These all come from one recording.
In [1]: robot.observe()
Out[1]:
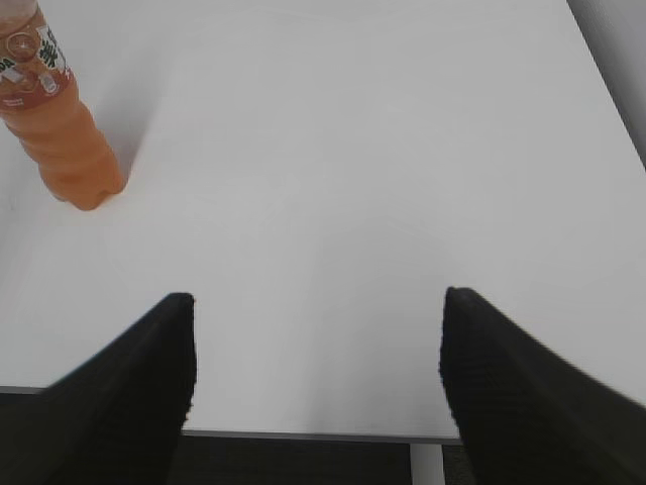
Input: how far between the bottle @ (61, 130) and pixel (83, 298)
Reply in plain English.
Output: The distance of the bottle @ (61, 130) from pixel (83, 298) is about 12.9 centimeters.
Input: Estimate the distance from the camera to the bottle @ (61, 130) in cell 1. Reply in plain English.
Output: Seen from the camera, the bottle @ (61, 130) in cell 1 lies at a depth of 37.1 centimeters.
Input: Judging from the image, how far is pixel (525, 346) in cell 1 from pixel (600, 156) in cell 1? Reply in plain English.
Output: Taking depth into account, pixel (525, 346) in cell 1 and pixel (600, 156) in cell 1 are 44.6 centimeters apart.
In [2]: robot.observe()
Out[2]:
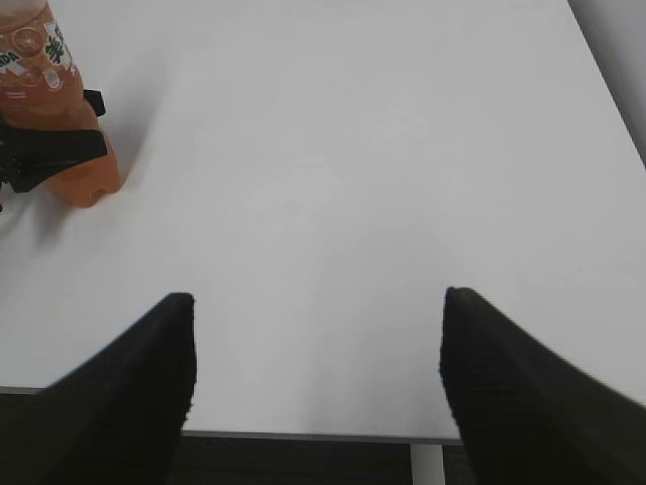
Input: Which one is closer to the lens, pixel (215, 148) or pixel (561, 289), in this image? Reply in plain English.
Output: Between pixel (215, 148) and pixel (561, 289), the one more in the foreground is pixel (561, 289).
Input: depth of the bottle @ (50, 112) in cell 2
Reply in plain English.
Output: Along the camera's viewing axis, the bottle @ (50, 112) in cell 2 is 35.7 centimeters out.
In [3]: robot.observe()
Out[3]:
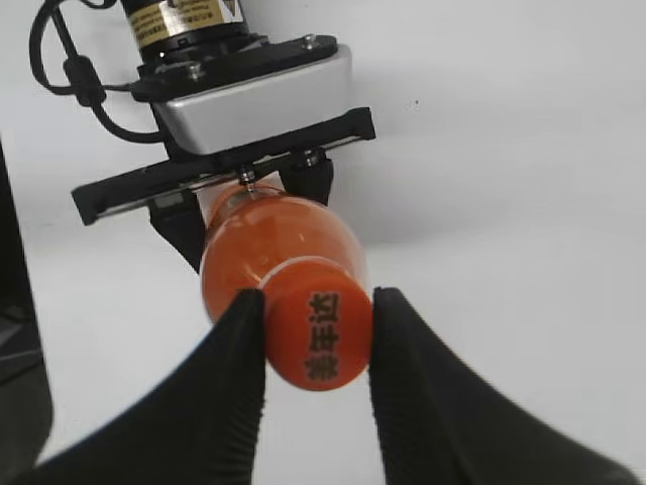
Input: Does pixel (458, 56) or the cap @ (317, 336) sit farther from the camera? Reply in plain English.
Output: From the camera's viewpoint, the farther of pixel (458, 56) and the cap @ (317, 336) is pixel (458, 56).
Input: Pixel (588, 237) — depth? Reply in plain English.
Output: The camera depth at pixel (588, 237) is 39.9 centimeters.
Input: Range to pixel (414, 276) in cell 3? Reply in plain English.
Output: Pixel (414, 276) in cell 3 is at a depth of 37.7 centimeters.
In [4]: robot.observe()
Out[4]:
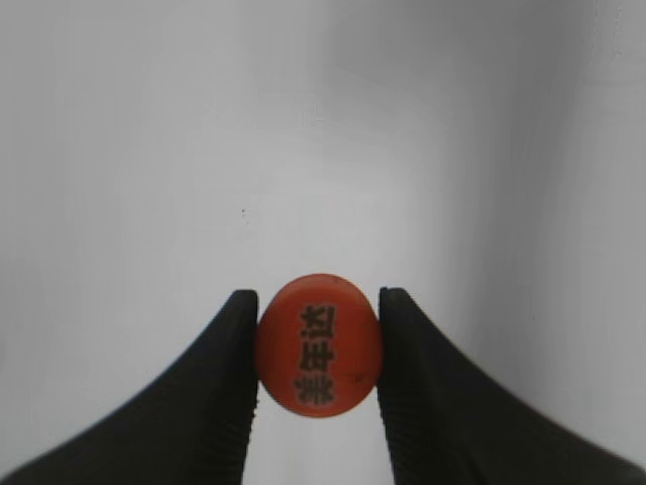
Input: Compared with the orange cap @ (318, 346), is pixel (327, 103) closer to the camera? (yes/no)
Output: no
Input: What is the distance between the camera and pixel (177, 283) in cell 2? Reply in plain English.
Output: From the lens, pixel (177, 283) in cell 2 is about 39.6 centimeters away.
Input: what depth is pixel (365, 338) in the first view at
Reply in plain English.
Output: Measured from the camera, pixel (365, 338) in the first view is 36.7 centimeters away.
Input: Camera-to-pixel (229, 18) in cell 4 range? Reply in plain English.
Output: The camera is separated from pixel (229, 18) in cell 4 by 22.7 centimeters.
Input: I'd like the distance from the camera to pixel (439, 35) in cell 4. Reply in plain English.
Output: Pixel (439, 35) in cell 4 sits 21.8 centimeters from the camera.
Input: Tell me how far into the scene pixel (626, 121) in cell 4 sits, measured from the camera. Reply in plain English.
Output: The range from the camera to pixel (626, 121) in cell 4 is 22.0 centimeters.
